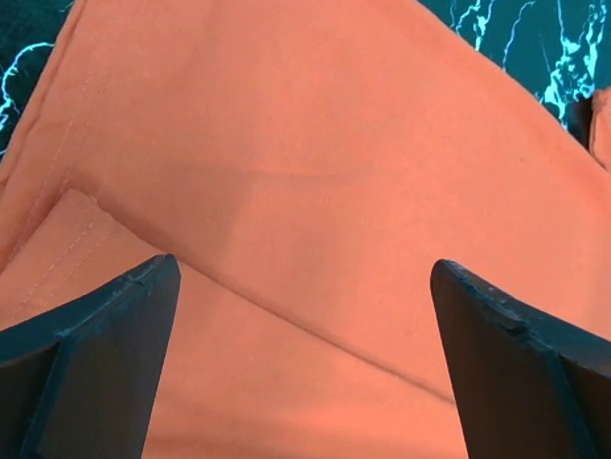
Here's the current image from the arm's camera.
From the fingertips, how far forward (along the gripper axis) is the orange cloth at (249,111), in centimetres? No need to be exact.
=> 11 cm
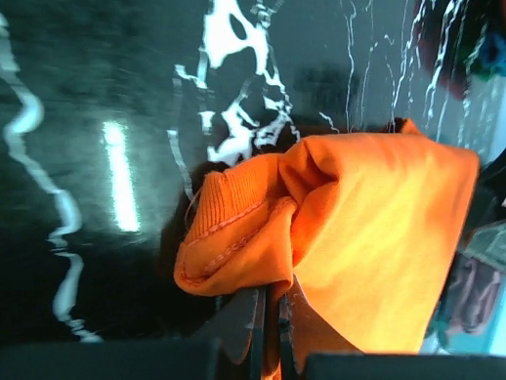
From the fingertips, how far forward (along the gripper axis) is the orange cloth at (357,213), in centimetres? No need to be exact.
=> 3 cm
